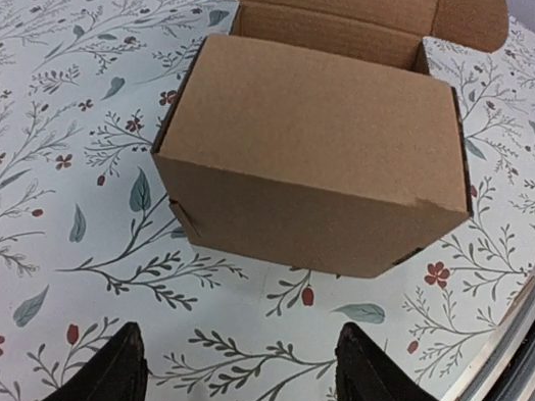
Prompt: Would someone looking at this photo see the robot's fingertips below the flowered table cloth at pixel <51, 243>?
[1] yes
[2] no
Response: 1

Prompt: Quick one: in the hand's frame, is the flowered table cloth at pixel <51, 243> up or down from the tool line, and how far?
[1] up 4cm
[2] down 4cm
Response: 2

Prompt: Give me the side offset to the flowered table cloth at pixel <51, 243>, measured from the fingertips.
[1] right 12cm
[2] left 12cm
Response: 2

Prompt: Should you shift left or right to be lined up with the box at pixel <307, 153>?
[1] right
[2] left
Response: 1

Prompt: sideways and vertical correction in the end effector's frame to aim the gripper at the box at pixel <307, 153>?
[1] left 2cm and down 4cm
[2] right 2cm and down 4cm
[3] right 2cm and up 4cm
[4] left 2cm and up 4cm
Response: 3

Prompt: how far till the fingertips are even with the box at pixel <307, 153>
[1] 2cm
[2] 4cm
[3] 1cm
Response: 2

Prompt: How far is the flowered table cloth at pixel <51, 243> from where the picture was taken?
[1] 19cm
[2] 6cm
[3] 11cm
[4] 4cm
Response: 1

